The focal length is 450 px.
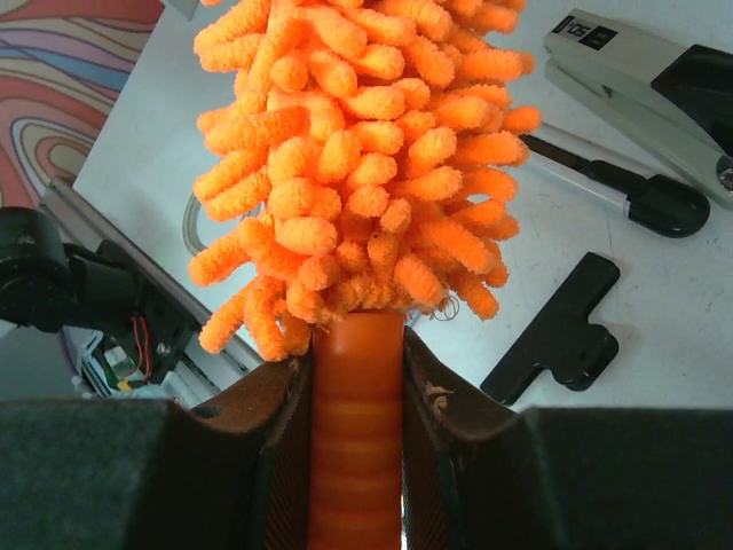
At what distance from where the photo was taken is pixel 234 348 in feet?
1.246

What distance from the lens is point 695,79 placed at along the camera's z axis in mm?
204

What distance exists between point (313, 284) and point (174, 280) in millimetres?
387

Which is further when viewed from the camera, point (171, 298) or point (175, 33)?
point (175, 33)

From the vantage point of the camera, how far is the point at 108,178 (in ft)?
1.836

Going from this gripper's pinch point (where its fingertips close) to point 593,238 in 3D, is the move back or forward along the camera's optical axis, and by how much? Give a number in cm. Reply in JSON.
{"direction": "forward", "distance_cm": 10.8}

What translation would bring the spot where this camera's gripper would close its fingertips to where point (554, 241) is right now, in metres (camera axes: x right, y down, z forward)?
(0.114, -0.040, 0.119)

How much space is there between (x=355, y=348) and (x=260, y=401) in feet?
0.106

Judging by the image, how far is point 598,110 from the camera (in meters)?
0.272

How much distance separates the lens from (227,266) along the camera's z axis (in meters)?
0.111

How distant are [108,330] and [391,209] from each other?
0.418 metres

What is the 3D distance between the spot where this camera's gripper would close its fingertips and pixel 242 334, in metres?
0.253

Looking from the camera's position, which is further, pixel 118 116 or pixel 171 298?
pixel 118 116

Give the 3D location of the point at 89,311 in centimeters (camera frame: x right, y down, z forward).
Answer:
(-24.5, 2.8, 40.0)

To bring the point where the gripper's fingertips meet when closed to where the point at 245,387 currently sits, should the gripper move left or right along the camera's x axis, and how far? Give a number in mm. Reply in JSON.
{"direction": "left", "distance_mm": 22}

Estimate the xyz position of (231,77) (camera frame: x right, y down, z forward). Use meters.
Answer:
(-0.141, -0.214, 0.477)

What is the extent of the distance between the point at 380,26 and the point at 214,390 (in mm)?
342

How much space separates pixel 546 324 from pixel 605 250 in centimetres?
5.3

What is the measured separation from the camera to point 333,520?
0.103 meters

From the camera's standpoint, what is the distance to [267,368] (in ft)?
0.337

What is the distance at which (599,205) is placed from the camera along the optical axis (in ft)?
0.851

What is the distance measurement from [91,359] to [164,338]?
129 mm

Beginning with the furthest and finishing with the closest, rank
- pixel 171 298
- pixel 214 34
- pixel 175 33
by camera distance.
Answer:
pixel 175 33, pixel 171 298, pixel 214 34

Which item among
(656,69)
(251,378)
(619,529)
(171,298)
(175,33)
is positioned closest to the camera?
(619,529)

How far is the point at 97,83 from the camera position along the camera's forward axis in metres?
0.629

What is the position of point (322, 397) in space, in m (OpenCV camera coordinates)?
(-0.010, 0.028, 0.109)

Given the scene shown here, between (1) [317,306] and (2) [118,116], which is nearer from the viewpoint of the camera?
(1) [317,306]
